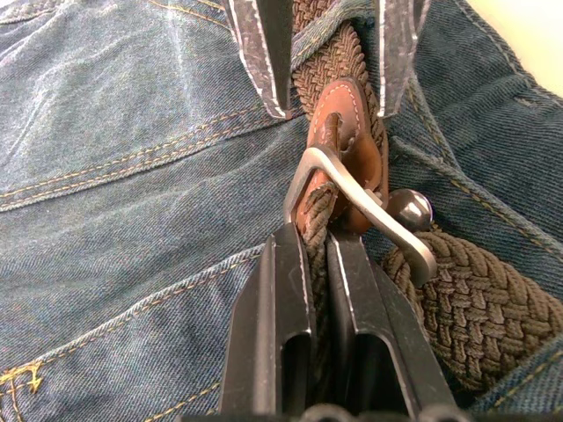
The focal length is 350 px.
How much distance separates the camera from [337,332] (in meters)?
0.065

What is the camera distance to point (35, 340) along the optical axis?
0.121 metres

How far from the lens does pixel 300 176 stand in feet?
0.304

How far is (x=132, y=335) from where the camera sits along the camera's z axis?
0.110m

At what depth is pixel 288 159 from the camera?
0.126 metres

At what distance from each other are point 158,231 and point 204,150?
37mm

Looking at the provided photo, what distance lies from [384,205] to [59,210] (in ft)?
0.443

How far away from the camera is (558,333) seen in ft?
0.236

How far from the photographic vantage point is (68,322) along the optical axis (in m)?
0.120

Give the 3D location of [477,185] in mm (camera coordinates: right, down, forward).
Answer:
(58, -7, 102)

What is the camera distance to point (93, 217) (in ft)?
0.456

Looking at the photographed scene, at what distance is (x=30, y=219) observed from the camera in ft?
0.486

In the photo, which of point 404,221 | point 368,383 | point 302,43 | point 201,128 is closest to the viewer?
point 368,383

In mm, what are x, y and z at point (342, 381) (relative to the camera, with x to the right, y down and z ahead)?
(12, 32, 64)

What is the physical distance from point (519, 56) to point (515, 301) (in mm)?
113

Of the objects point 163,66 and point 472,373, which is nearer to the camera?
point 472,373

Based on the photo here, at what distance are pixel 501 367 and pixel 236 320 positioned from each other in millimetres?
59

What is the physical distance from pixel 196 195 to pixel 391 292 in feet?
0.273

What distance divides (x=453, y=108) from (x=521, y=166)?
0.098ft

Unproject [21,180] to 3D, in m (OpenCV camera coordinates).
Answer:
(-0.119, -0.014, 0.159)

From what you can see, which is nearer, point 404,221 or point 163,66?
point 404,221

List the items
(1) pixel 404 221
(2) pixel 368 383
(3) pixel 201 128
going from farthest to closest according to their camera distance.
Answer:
(3) pixel 201 128 > (1) pixel 404 221 > (2) pixel 368 383
